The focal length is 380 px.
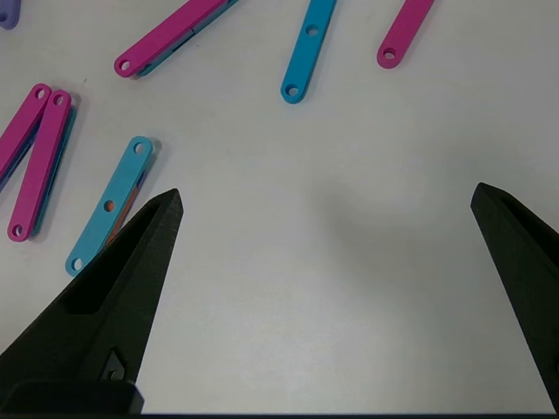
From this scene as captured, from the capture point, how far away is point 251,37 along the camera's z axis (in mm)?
307

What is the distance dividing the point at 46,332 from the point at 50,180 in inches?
11.45

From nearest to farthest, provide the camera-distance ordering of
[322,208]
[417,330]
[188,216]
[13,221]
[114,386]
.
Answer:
[114,386] → [417,330] → [322,208] → [188,216] → [13,221]

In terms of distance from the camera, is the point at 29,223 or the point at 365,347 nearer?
the point at 365,347

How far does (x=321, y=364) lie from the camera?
9.87 inches

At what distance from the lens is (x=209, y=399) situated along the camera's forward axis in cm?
26.4

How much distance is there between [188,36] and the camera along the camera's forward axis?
0.317 meters

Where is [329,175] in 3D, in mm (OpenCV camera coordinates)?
(37, -24, 273)

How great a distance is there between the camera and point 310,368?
9.92 inches

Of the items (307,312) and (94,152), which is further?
(94,152)

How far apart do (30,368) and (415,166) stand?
0.802ft

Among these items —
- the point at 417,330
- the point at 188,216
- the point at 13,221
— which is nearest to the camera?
the point at 417,330

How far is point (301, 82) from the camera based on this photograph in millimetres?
283

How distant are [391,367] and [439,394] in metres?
0.033

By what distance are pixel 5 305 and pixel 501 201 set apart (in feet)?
1.192

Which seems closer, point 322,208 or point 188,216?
point 322,208

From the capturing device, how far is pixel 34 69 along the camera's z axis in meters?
0.351

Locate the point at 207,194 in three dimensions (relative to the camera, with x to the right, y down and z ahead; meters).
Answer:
(-0.055, -0.012, 0.292)

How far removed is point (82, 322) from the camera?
7.6 centimetres

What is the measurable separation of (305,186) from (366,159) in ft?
0.157

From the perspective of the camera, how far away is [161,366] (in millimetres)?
276

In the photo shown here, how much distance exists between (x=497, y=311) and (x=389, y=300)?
0.220 ft

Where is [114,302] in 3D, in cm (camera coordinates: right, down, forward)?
(-3.4, 2.0, 8.1)
